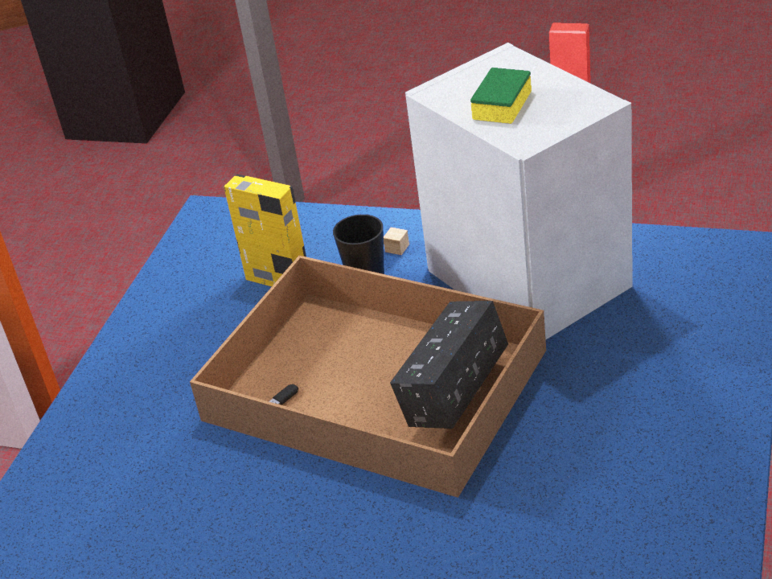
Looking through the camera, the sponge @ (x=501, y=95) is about 5.7 feet away.
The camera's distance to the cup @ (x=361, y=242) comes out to 6.6 feet.
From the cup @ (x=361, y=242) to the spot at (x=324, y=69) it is 8.3 feet.
